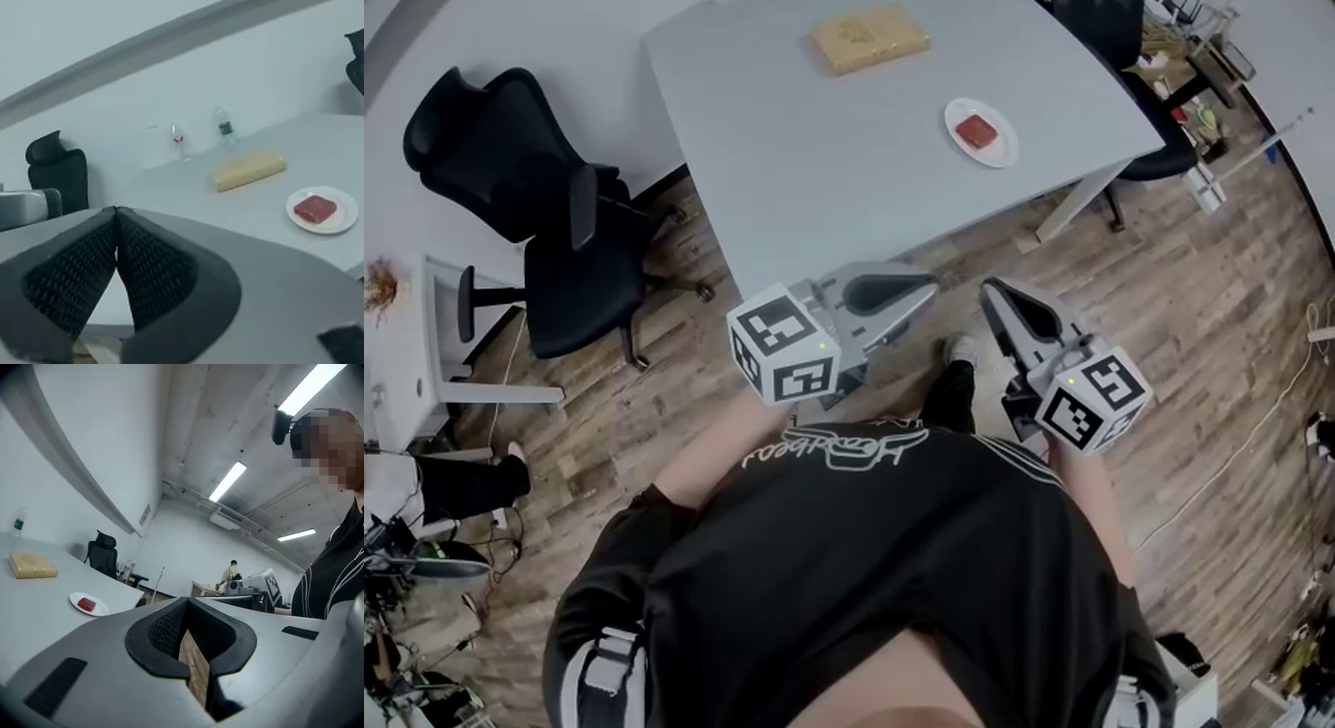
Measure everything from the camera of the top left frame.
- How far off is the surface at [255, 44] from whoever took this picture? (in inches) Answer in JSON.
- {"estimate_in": 42}
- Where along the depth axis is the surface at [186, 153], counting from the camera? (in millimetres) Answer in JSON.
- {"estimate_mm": 1259}
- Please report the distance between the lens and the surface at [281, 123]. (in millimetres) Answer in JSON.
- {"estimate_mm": 1175}
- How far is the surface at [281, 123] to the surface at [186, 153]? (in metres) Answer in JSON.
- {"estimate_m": 0.55}
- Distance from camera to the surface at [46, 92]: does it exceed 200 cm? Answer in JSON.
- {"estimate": false}
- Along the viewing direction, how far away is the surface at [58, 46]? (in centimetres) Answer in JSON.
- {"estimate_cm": 88}
